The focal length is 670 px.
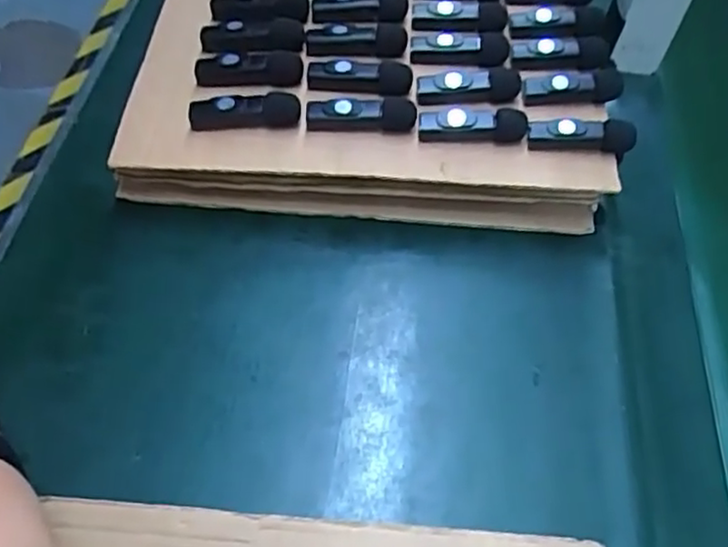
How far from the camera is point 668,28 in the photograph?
462 mm

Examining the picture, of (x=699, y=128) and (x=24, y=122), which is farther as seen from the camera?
(x=24, y=122)

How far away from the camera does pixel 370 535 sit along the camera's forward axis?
30.9cm

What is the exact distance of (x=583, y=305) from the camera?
0.389 metres

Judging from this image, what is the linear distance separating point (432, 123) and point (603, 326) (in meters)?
0.156

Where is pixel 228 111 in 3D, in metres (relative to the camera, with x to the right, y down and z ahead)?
(-0.079, -0.095, 0.407)

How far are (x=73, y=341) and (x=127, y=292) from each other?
0.129 ft

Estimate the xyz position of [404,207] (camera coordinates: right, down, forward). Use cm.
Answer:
(2.6, -4.1, 42.1)

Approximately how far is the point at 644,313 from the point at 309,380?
199 mm

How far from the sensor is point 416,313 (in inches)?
15.18

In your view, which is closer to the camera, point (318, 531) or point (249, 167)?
point (318, 531)

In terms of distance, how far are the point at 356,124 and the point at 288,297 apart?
0.360ft

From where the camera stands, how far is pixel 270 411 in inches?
13.87

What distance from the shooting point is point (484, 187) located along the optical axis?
39.6 cm

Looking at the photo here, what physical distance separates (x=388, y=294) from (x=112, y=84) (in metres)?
0.252

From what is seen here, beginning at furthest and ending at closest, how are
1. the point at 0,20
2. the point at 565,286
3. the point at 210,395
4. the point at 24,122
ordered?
the point at 0,20
the point at 24,122
the point at 565,286
the point at 210,395

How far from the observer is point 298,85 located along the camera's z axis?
0.427 meters

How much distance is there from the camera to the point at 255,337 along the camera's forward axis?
378 millimetres

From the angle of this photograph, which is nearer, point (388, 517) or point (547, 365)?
point (388, 517)

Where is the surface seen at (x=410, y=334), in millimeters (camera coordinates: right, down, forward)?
(27, 35, 380)

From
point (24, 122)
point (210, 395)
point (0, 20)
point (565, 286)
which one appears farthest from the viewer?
point (0, 20)

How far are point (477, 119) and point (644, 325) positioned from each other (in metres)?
0.156

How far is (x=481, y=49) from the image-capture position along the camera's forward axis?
0.438 m
